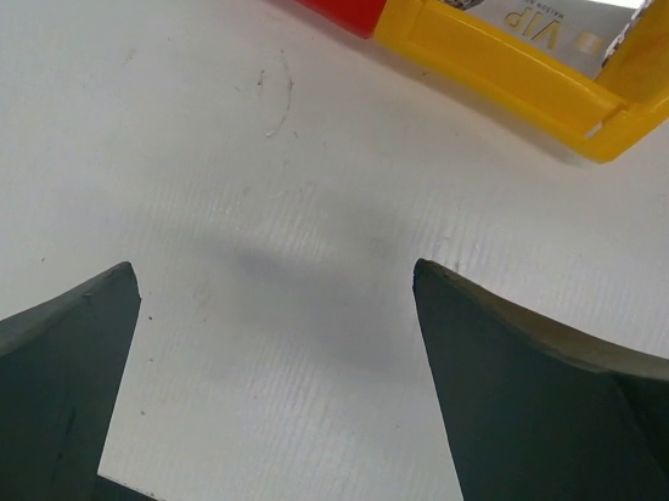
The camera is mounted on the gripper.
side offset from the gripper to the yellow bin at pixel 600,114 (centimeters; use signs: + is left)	-13.3
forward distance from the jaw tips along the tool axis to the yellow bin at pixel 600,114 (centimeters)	7.4
